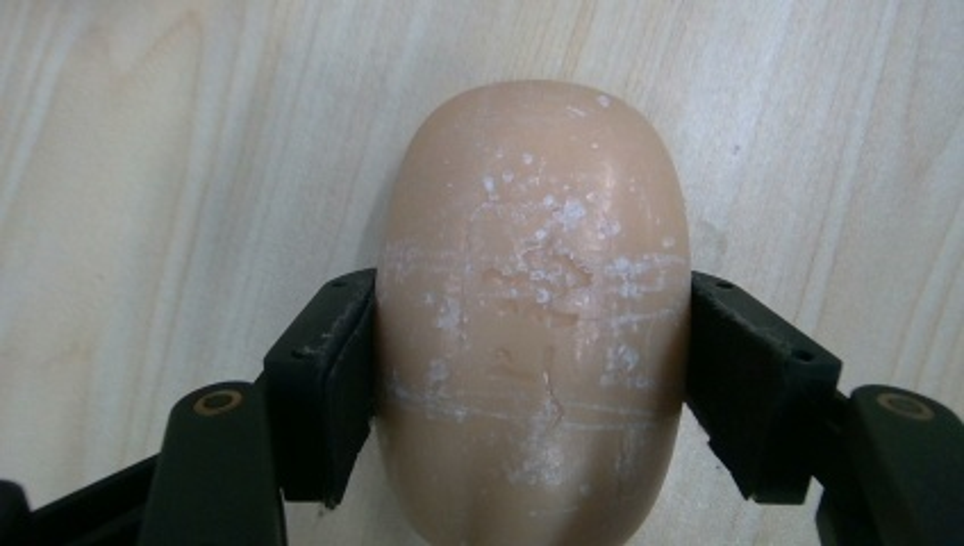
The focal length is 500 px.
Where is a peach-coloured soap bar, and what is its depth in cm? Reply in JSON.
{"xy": [530, 308], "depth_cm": 7.0}
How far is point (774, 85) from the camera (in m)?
0.109
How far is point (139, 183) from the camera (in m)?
0.113
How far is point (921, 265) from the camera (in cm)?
11.0
